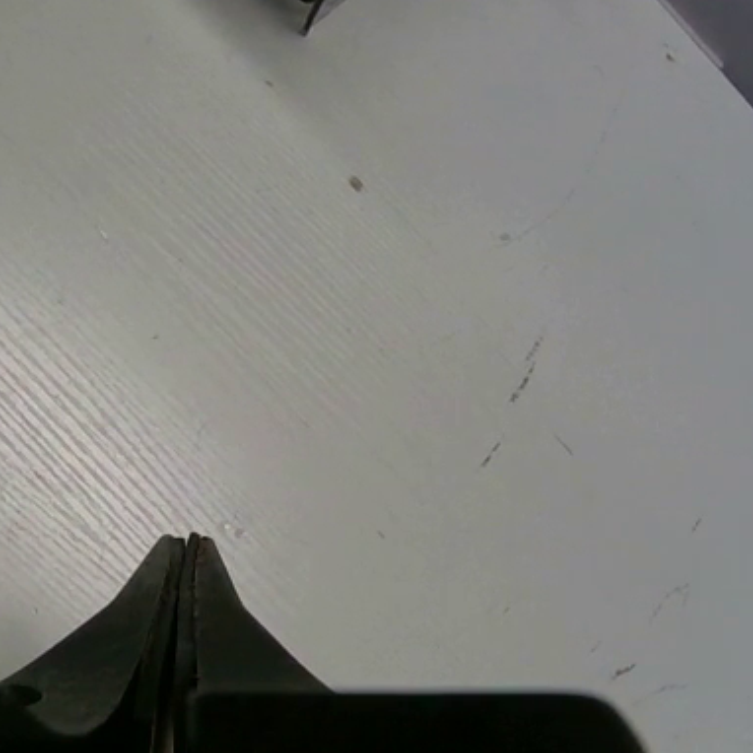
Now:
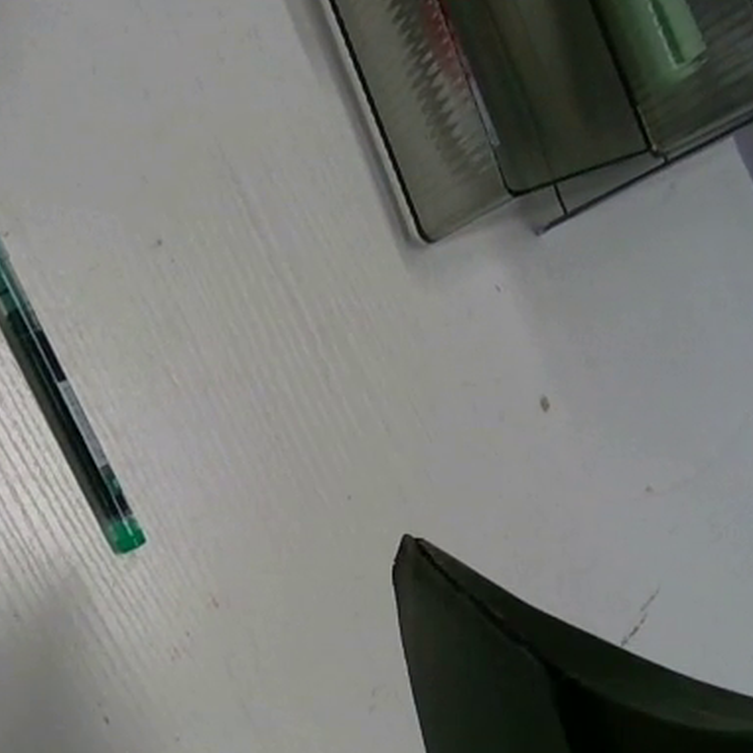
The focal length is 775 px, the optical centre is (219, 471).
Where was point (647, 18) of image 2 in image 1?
out of view
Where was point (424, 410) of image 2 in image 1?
[217, 229]
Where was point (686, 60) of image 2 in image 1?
out of view
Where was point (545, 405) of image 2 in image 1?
[356, 184]
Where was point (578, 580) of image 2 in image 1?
[443, 349]
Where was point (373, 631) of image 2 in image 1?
[219, 458]
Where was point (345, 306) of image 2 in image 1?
[99, 152]
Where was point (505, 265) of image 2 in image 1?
[272, 57]
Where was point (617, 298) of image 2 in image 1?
[415, 52]
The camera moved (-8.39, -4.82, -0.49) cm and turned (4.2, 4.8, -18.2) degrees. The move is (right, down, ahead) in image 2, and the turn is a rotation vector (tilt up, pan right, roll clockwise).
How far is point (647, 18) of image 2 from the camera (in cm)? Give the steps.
Match in image 1: out of view, so can't triangulate
Depth ≈ 28.9 cm
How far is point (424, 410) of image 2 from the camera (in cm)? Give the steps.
Match in image 1: (217, 229)
Lens distortion: small
Without the rotation = (217, 229) rotated by (-4.2, -4.8, 18.2) degrees = (219, 290)
Disparity in x = 219 - 424 = -205 px
Pixels from centre = 219 - 219 = 0 px
Depth = (focal length × move right - pixels from centre × move ahead) / disparity = (775 × (-8.39) - 0 × (-0.49)) / (-205) = (-6502.25 - 0) / (-205) = -6502.25 / (-205) = 31.7 cm
